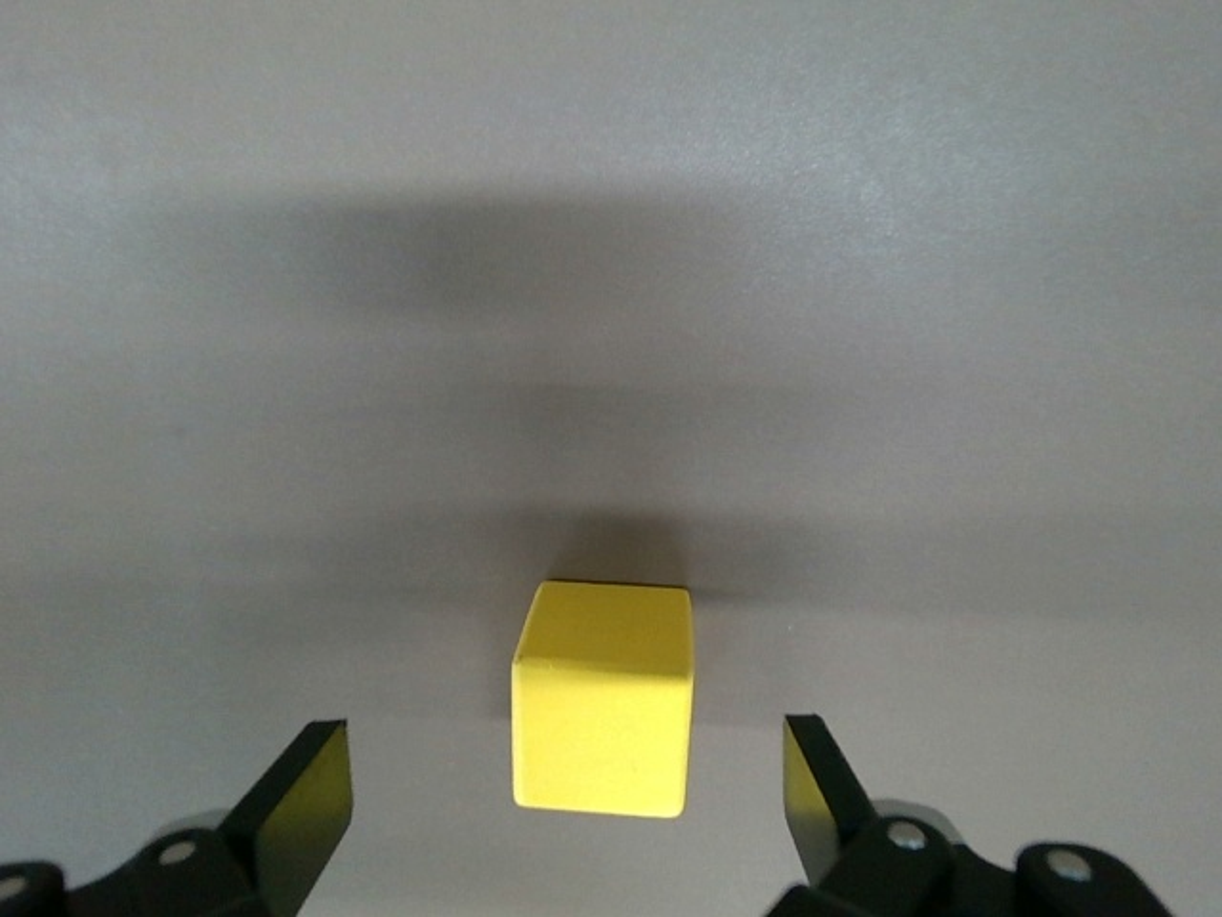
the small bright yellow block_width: 4.8 cm
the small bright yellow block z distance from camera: 19.8 cm
